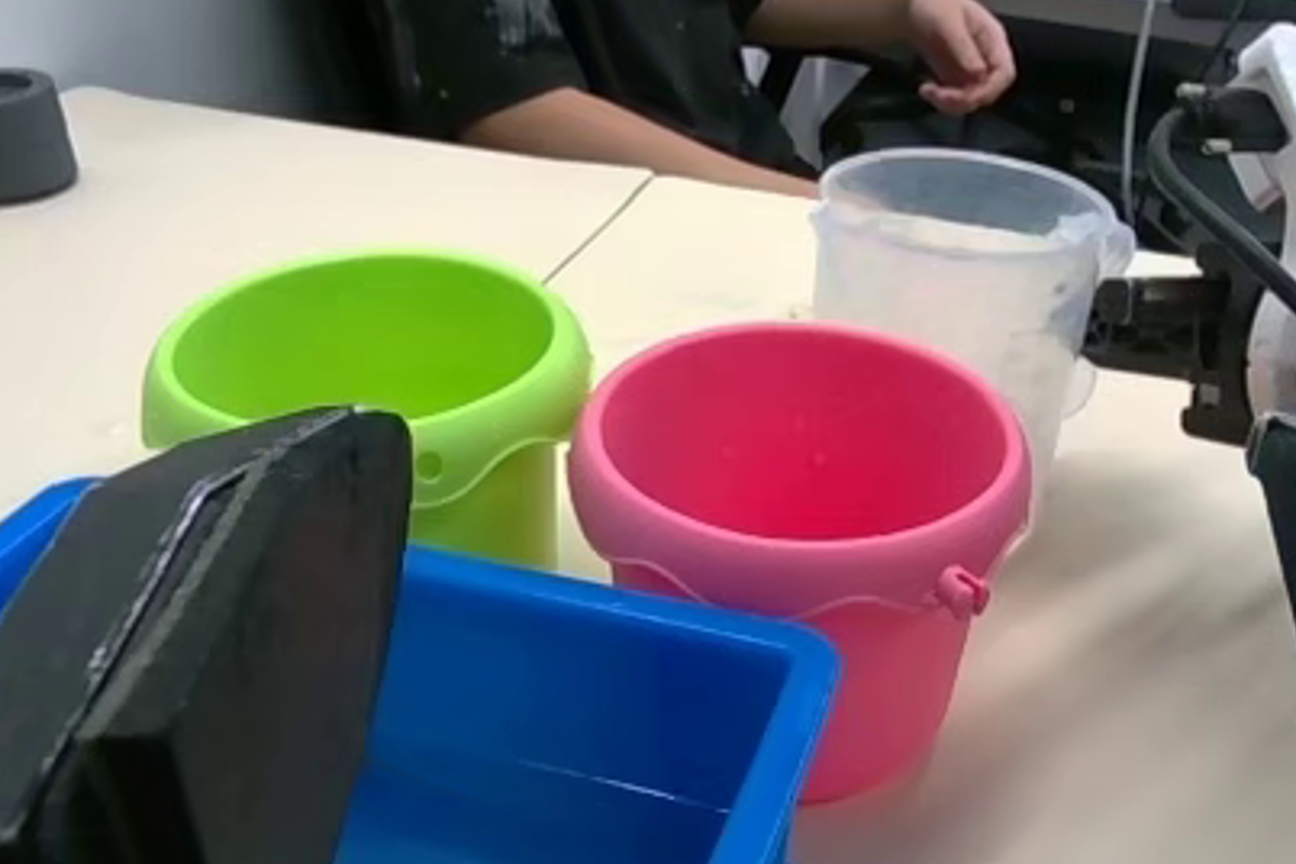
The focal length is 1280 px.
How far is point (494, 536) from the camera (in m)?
0.344
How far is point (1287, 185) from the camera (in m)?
0.338
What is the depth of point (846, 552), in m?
0.287
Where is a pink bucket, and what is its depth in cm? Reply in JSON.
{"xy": [823, 475], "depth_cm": 38.2}
